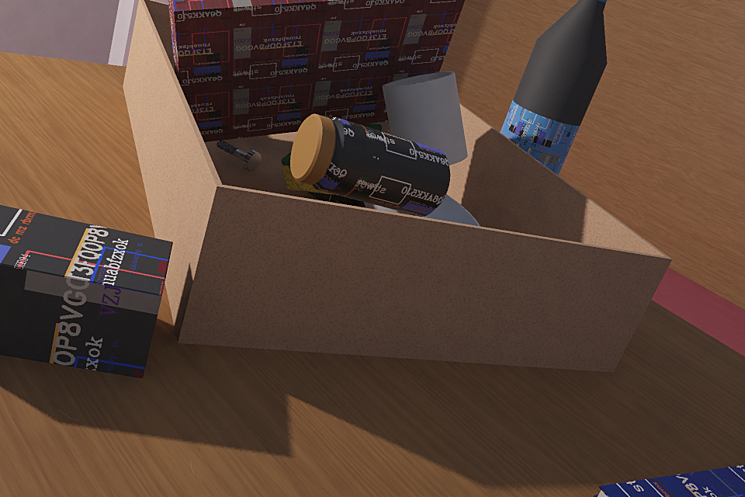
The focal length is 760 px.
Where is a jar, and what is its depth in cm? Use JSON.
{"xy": [369, 165], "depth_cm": 60.3}
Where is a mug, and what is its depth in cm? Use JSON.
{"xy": [427, 112], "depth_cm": 74.0}
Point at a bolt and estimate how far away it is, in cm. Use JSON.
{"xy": [247, 159], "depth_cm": 85.2}
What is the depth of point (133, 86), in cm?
90.9
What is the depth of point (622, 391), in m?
0.668
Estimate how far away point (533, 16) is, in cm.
370.8
